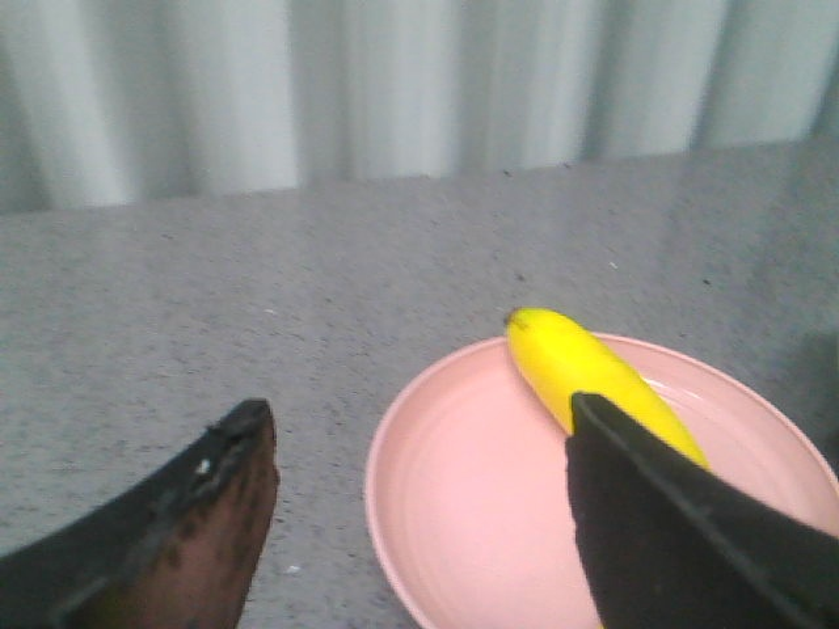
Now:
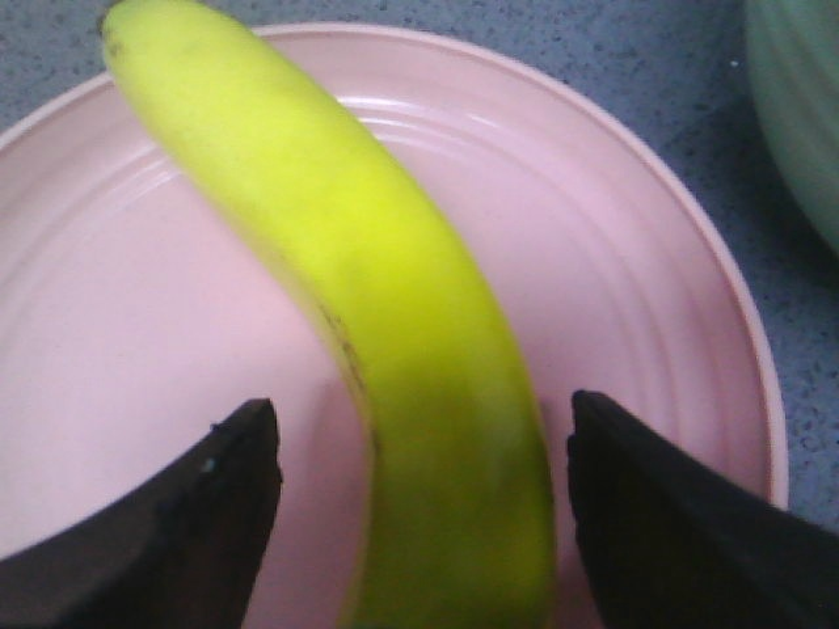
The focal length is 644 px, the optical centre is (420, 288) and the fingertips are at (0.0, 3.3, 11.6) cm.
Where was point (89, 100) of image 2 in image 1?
[490, 349]
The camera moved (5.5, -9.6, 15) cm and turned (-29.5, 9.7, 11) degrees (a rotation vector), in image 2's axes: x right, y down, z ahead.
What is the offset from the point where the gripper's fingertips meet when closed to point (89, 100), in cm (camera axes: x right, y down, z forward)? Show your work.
In image 1: (490, 349)
Lens distortion: small
With the camera's turn undone = (490, 349) rotated by (29.5, -9.7, -11) degrees = (357, -3)
Disparity in x = 357 - 89 = 268 px
Pixels from centre = 357 - 420 = -63 px
Depth = (focal length × move right - pixels from centre × move ahead) / disparity = (644 × 5.5 - (-63) × 15) / 268 = (3542 - (-945)) / 268 = 4487 / 268 = 16.7 cm
Right of the camera = (x - centre x) × depth / focal length = (89 - 420) × 16.7 / 644 = -8.6 cm
Down from the camera = (y - centre y) × depth / focal length = (100 - 288) × 16.7 / 644 = -4.9 cm
From the fingertips = (right, down, depth) - fingertips = (-8.6, -4.9, 16.7) - (0.0, 3.3, 11.6) = (-8.6, -8.2, 5.1) cm
Would closing now pinch that exact spot? no
